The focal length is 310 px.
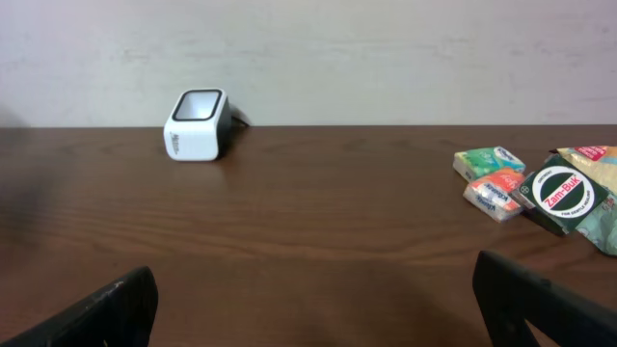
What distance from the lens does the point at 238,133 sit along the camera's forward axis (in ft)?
1.974

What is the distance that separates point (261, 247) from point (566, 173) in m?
0.337

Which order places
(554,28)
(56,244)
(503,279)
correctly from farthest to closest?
1. (554,28)
2. (56,244)
3. (503,279)

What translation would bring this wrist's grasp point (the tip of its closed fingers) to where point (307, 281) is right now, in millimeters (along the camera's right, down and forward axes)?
(2, 69, 201)

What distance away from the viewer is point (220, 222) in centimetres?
37.8

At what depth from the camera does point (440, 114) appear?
58.1cm

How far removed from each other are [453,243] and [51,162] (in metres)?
0.635

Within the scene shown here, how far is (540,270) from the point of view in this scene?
0.970 feet

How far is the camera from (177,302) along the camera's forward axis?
284 millimetres

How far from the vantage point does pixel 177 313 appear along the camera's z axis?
27.3 cm

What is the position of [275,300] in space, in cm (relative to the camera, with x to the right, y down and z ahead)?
(-2.7, 11.5, 28.1)

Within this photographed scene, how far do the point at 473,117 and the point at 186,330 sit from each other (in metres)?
0.572

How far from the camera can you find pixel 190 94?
1.762 feet

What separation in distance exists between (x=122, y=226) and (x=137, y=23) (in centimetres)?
37.4

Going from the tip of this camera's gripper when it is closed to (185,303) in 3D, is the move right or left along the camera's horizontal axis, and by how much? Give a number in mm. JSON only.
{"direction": "left", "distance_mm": 109}

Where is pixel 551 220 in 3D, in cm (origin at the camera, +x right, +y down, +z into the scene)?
(25.7, 5.0, 32.3)

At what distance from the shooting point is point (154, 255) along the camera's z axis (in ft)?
1.096

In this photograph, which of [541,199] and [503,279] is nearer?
[503,279]

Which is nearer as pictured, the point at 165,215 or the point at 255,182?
the point at 165,215

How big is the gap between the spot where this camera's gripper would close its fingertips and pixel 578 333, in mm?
63

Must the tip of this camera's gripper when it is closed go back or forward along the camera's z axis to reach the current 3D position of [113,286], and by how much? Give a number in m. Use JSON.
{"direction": "back", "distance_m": 0.019}

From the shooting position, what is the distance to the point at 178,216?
1.283 ft

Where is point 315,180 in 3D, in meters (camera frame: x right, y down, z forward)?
(0.014, 0.012, 0.448)

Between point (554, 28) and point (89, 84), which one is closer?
point (554, 28)

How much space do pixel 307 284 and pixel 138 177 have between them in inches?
13.03

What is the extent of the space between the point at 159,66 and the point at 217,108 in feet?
0.580

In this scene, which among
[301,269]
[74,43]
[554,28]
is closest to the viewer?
[301,269]
